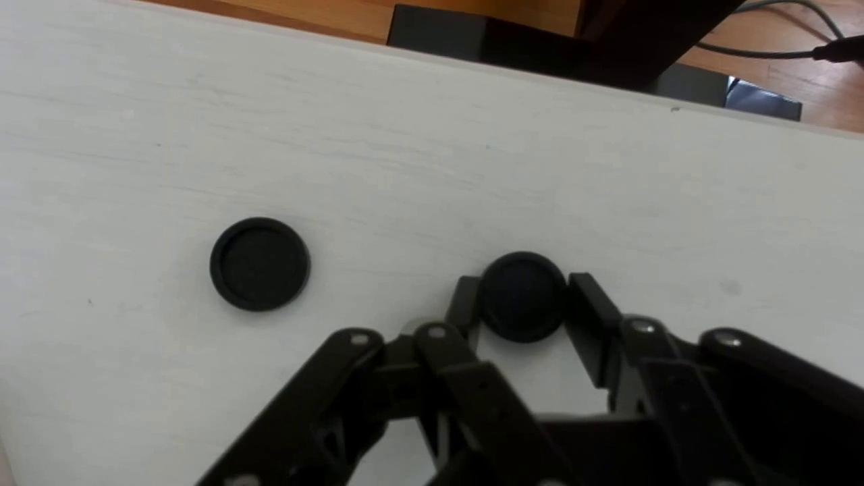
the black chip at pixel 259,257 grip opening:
3 cm
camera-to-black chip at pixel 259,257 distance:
16 cm
